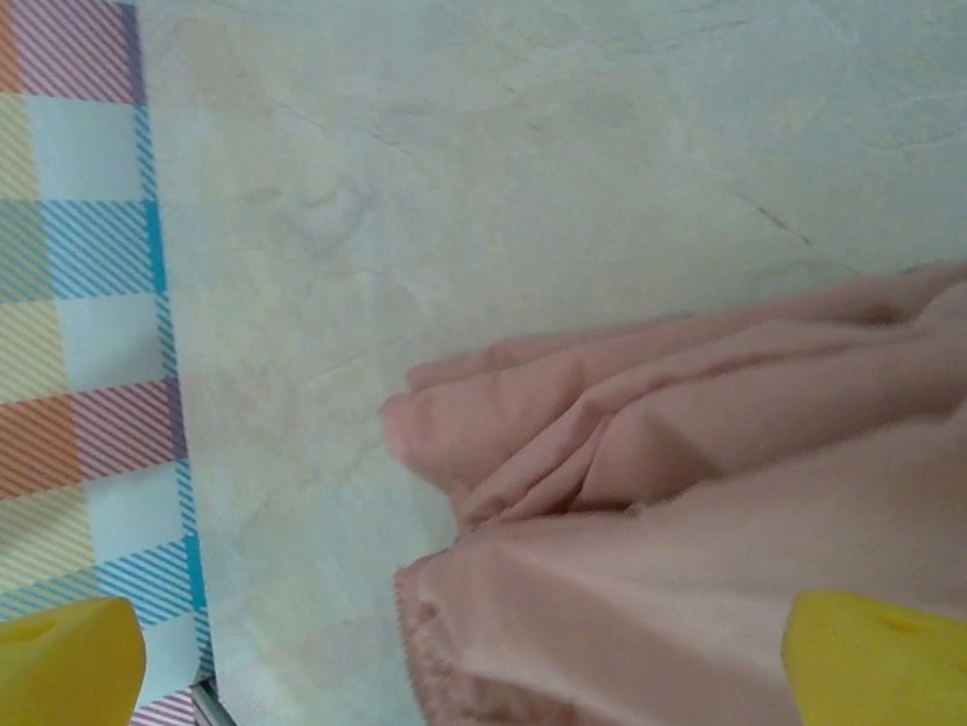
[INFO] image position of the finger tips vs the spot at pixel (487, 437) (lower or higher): Lower.
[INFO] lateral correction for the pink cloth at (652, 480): Right.
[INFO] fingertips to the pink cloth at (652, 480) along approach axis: 0.079m.
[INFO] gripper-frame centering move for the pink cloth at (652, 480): 0.053m right, then 0.029m down.
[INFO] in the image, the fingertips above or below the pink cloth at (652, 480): Below.
